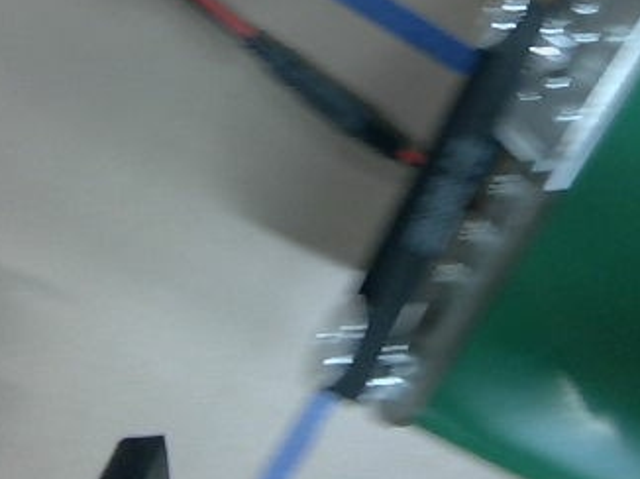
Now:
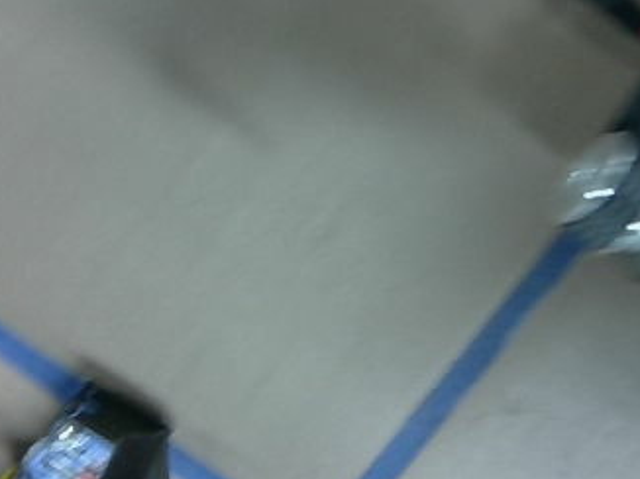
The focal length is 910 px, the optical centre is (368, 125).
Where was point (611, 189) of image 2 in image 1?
[348, 357]
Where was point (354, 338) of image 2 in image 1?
[176, 450]
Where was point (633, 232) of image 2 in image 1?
[374, 387]
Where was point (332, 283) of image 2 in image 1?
[148, 407]
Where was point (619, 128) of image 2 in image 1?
[362, 279]
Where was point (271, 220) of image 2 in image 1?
[81, 361]
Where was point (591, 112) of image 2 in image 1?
[365, 227]
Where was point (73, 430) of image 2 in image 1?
out of view
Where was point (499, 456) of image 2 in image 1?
out of view
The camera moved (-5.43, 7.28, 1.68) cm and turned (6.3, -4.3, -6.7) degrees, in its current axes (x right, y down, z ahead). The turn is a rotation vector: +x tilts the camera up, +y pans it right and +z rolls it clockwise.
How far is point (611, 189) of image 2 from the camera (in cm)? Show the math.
In image 1: (348, 357)
Lens distortion: small
Without the rotation = (348, 357) rotated by (-6.3, 4.3, 6.7) degrees = (383, 467)
Disparity in y = 467 − 189 = 278 px
Pixels from centre = 467 − 125 = 342 px
Depth = (focal length × move down − pixels from centre × move ahead) / disparity = (910 × 7.28 − 342 × 1.68) / 278 = (6624.8 − 574.56) / 278 = 6050.24 / 278 = 21.8 cm
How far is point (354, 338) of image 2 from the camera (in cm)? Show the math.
In image 1: (176, 450)
Lens distortion: small
Without the rotation = (176, 450) rotated by (-6.3, 4.3, 6.7) degrees = (196, 540)
Disparity in y = 540 − 338 = 202 px
Pixels from centre = 540 − 125 = 415 px
Depth = (focal length × move down − pixels from centre × move ahead) / disparity = (910 × 7.28 − 415 × 1.68) / 202 = (6624.8 − 697.2) / 202 = 5927.6 / 202 = 29.3 cm
